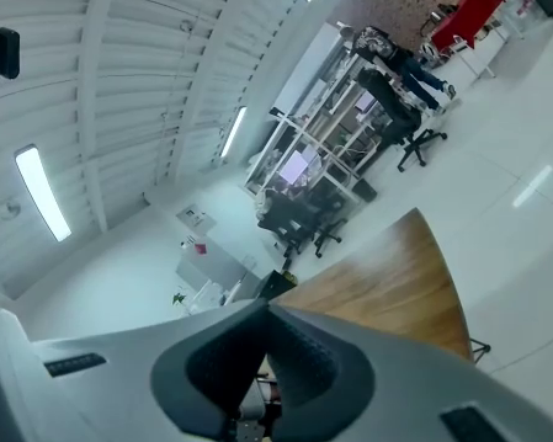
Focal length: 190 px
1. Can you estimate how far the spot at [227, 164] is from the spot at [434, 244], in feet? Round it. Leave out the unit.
13
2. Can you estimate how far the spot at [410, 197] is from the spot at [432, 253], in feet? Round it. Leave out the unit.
5
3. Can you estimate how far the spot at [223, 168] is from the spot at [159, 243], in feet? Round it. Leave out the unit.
7
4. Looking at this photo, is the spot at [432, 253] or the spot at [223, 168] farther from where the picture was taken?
spot at [223, 168]
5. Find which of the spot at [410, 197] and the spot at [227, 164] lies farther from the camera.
spot at [227, 164]
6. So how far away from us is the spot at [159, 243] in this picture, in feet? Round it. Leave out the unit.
8
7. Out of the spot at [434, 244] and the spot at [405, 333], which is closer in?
spot at [405, 333]
